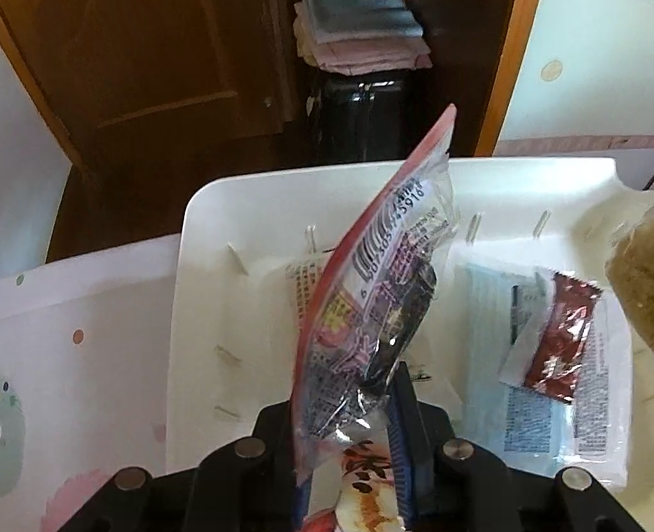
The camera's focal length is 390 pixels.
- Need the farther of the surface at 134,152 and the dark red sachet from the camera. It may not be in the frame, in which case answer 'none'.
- The surface at 134,152
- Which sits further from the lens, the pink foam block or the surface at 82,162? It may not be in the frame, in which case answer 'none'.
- none
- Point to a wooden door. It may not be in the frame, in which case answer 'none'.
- 125,3
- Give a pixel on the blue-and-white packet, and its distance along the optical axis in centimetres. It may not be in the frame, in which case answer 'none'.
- 540,418, 19.3 centimetres
